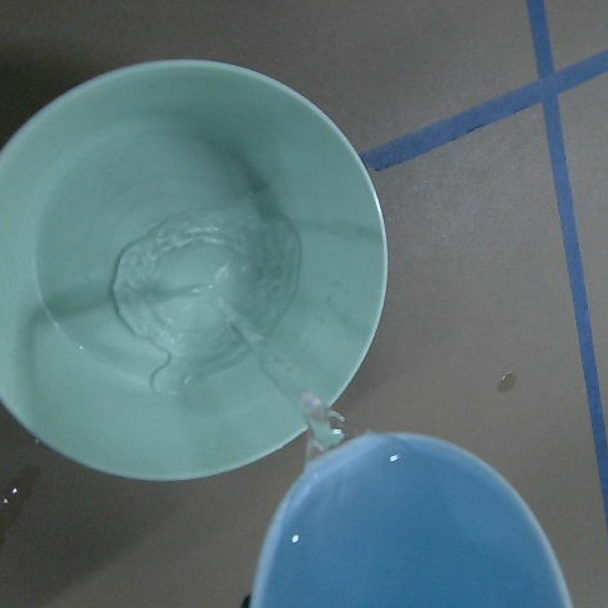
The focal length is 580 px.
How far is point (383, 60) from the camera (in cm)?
22.8
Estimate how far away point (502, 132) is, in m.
0.264
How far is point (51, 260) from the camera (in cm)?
18.4
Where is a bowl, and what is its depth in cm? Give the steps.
Location: (71, 165)
Opposite edges: (173, 61), (173, 480)
Span in pixels = 480 − 61 = 419 px
Physical span ≈ 11.7 cm
Distance from the camera = focal length × physical span ÷ span in pixels = 580 × 11.7 ÷ 419 = 16.2 cm
